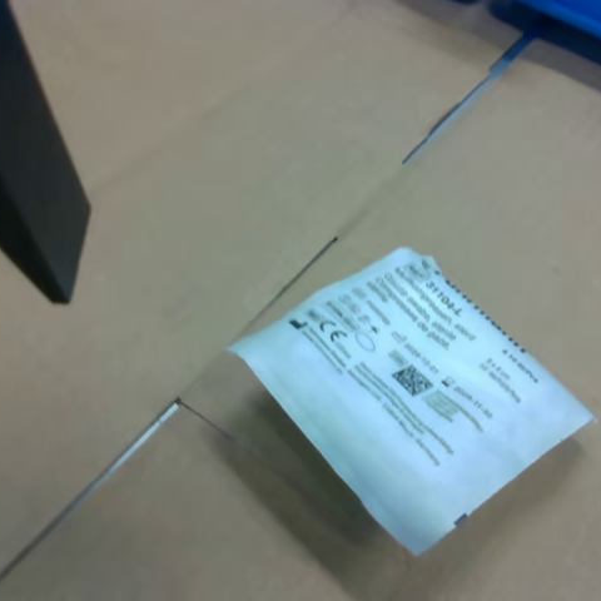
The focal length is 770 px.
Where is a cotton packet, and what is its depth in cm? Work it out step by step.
Location: (416, 390)
Edge pixels: (329, 286), (500, 486)
Size in the image = √((500 - 329)² + (486 - 286)²) = 263 px
True size ≈ 6.8 cm
Depth = focal length × true size / size in the image = 770 × 6.8 / 263 = 19.9 cm
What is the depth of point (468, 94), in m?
0.326
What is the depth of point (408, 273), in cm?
22.0
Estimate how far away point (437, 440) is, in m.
0.183
